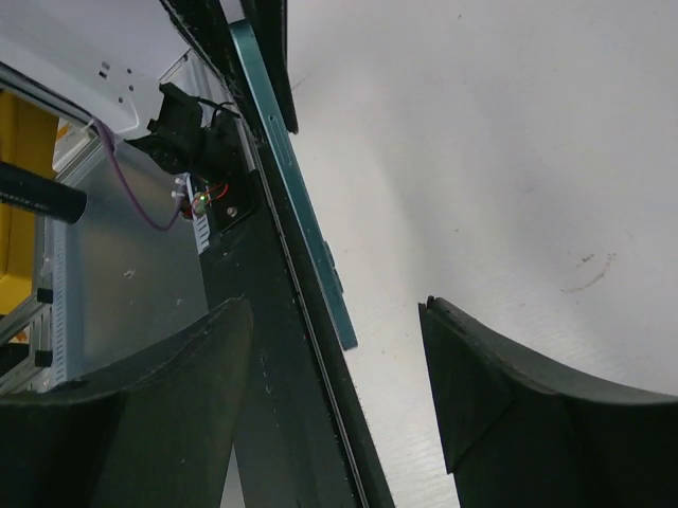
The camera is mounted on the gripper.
(1) Work out how far the spot at (270, 192) is from the camera's viewpoint. [cm] Leave out the unit.
Solution: 53.7
(2) Give the depth of the spot at (628, 373) relative to the camera. [cm] Leave out the unit.
Solution: 28.8
(3) please estimate depth for the spot at (659, 313)
[cm] Leave out the unit.
Solution: 28.9
(4) Check: the spot at (166, 266) nearer than 27 cm to camera? True or false?
Solution: false
(5) Need depth of the spot at (188, 431) from the camera. [cm] Leave out the unit.
Solution: 8.6
(6) If you measured straight from the spot at (188, 431) to the spot at (628, 373) with a ruler, what would you get, in cm? Leave out the unit.
Solution: 31.4
